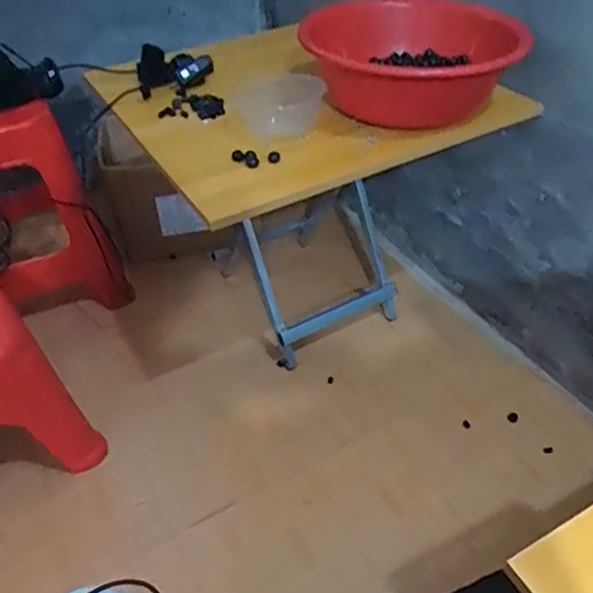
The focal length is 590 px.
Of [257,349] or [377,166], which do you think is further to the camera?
[257,349]

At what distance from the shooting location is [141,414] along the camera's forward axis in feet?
3.730

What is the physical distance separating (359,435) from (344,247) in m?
0.615

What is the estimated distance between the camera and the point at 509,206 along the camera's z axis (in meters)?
1.147

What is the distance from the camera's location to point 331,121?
3.028ft

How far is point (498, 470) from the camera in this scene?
1.025 metres

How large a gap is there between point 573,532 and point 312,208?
1.155 m

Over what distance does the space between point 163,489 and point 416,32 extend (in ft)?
3.020

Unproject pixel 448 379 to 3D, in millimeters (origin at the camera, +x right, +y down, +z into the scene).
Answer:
(306, 166, 1178)

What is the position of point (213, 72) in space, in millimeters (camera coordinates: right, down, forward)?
(-155, -423, 1103)

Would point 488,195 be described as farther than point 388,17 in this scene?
Yes

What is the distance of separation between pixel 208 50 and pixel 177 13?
84.7 centimetres

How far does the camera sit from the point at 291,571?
88.9cm

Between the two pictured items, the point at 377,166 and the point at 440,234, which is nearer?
the point at 377,166

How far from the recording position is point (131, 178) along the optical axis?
1.369 m

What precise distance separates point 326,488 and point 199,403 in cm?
32.5

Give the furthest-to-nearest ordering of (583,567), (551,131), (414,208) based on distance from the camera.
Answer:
(414,208)
(551,131)
(583,567)

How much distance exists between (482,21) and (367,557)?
848mm

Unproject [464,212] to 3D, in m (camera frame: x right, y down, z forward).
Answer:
(0.364, -0.182, 1.272)

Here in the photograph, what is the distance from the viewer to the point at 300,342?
123.9cm

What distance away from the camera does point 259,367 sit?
121.8cm

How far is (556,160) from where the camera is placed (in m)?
1.002

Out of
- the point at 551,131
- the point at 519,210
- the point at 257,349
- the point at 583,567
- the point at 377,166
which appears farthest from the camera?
the point at 257,349
